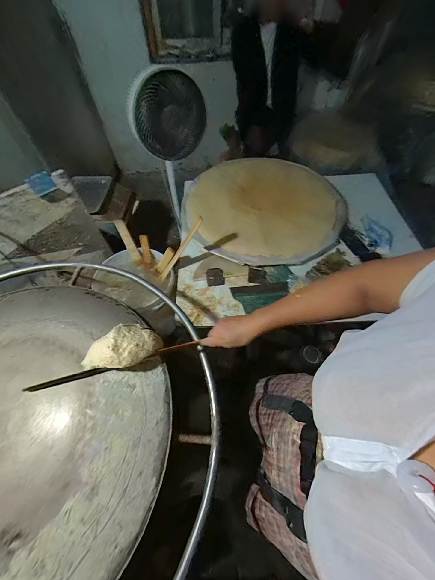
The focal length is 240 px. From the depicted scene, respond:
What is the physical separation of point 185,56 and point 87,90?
87.3 cm

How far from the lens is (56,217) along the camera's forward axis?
84.9 cm

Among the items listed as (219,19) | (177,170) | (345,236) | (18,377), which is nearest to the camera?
(18,377)

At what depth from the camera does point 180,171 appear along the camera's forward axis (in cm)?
233.7

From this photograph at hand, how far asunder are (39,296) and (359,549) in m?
0.730

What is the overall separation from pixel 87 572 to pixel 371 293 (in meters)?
0.600

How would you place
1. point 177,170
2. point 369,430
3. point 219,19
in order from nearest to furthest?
1. point 369,430
2. point 219,19
3. point 177,170

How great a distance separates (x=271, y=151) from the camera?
197.3 cm

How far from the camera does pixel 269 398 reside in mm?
545

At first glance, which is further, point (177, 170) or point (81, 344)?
point (177, 170)

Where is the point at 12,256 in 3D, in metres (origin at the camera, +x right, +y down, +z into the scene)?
(-0.678, -0.109, 0.789)

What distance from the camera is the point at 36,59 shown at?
138.3 cm

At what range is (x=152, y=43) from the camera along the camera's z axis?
74.67 inches

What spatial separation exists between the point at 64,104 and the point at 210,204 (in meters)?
1.518

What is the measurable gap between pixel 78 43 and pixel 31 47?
0.570m

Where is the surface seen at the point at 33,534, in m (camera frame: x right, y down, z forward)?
(-0.292, 0.389, 0.379)

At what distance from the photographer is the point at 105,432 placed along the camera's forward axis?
17.71 inches

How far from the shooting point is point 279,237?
0.949m

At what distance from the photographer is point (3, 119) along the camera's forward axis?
3.565 ft

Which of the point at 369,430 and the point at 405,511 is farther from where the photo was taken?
the point at 369,430

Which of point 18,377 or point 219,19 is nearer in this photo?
point 18,377

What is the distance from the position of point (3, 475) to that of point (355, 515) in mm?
551

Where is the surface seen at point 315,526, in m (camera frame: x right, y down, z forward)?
(0.086, 0.209, 0.211)
